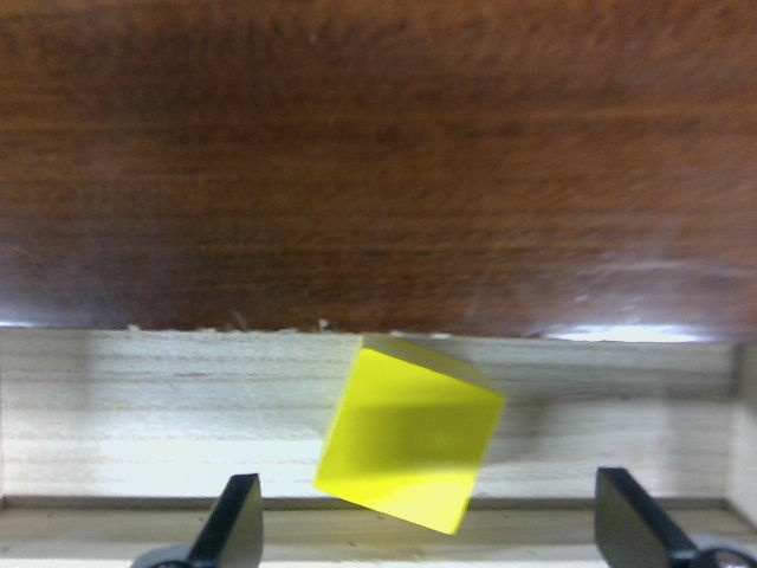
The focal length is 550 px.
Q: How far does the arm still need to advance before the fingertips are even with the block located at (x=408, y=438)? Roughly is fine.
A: I'd say 1 in.
